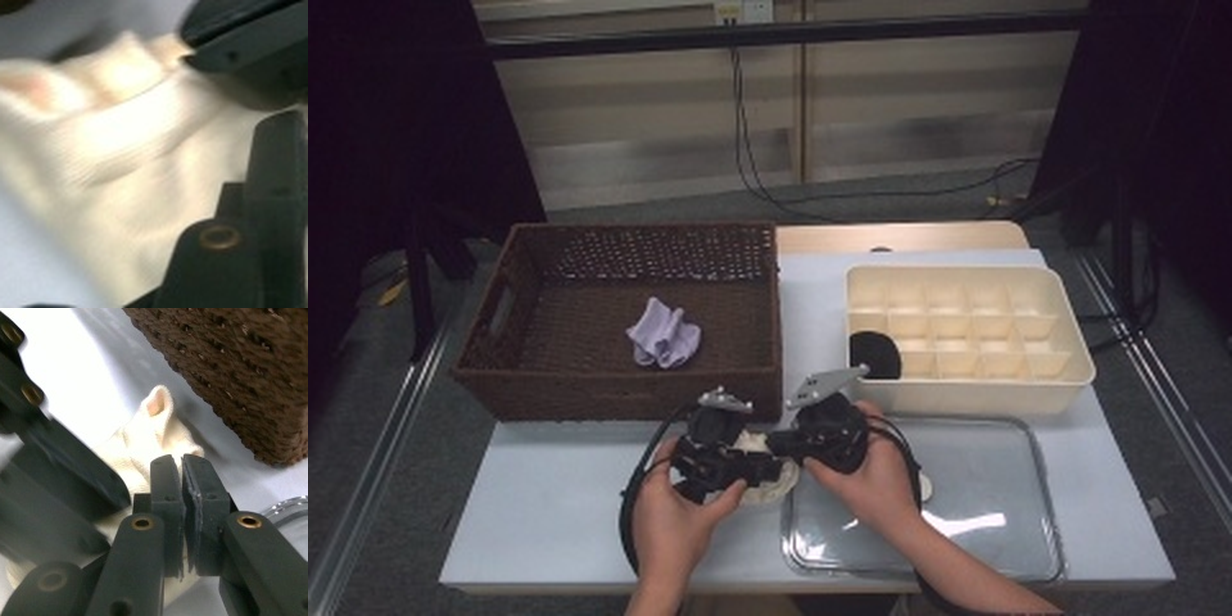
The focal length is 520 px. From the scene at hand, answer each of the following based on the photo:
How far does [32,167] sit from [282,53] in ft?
0.16

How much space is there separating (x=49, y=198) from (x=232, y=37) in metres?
0.04

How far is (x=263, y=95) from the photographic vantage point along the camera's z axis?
9.4cm

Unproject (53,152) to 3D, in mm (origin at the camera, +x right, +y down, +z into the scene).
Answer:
(-16, 0, 97)

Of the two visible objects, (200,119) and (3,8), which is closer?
(200,119)

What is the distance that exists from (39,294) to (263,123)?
61mm

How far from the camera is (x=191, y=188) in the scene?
0.313ft

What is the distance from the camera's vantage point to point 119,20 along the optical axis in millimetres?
140

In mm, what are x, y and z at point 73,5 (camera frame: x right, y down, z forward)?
(-20, -38, 139)

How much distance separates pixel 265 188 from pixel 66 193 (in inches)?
1.55

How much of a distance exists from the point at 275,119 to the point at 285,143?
0.01 metres

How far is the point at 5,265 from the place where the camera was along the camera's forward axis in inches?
4.82

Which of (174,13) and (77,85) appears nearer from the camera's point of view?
(77,85)

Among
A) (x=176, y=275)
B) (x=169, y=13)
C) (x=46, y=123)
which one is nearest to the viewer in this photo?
(x=176, y=275)

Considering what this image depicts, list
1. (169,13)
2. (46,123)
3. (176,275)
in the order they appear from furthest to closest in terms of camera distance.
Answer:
1. (169,13)
2. (46,123)
3. (176,275)

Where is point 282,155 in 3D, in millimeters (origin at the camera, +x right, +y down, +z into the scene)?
(20, 0, 79)

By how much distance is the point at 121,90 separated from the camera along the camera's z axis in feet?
0.32

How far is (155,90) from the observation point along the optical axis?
0.10 metres

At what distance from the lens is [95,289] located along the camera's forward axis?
12.2cm

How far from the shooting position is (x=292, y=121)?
0.308 feet

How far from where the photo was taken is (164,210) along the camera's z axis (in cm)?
9.5

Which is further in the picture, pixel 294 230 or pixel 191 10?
pixel 191 10
